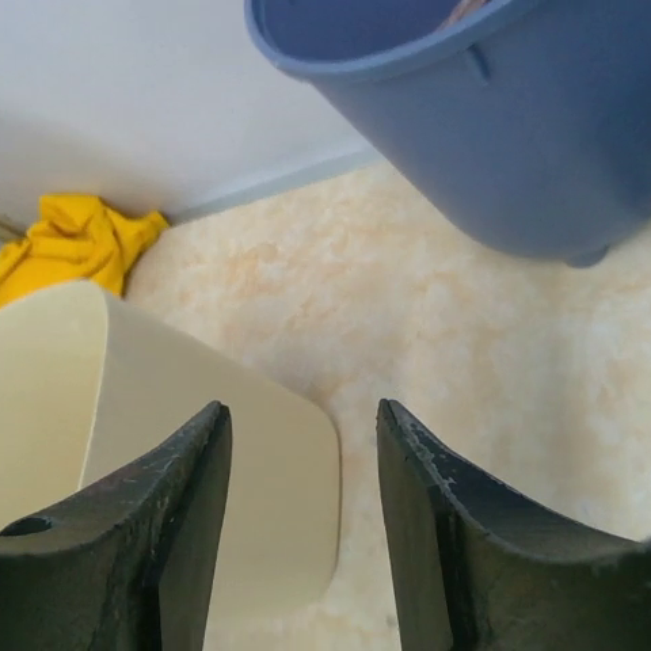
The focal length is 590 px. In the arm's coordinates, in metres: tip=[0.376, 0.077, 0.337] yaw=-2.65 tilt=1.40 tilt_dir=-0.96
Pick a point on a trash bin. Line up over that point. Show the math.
Trash bin: pixel (532, 107)
Going straight down, the gripper lands at: (586, 554)
Gap right in the image: about 0.057 m, ignoring height (the point only appears left of the landing spot because of the viewpoint)
Gap up in the image: about 0.189 m
Image right, in the arm's axes = (cos(yaw), sin(yaw)) = (cos(-2.65), sin(-2.65)) = (-0.882, -0.472)
Image up, in the arm's axes = (-sin(yaw), cos(yaw)) = (0.472, -0.882)
Move = gap right * image right + gap up * image up = 0.057 * (-0.882, -0.472) + 0.189 * (0.472, -0.882) = (0.039, -0.194) m
New position = tip + move = (0.376, 0.077) + (0.039, -0.194) = (0.415, -0.117) m
Distance to move = sqrt(0.039^2 + (-0.194)^2) = 0.198 m
Lined up before moving (within 0.02 m)? 0.198 >= 0.02, so no
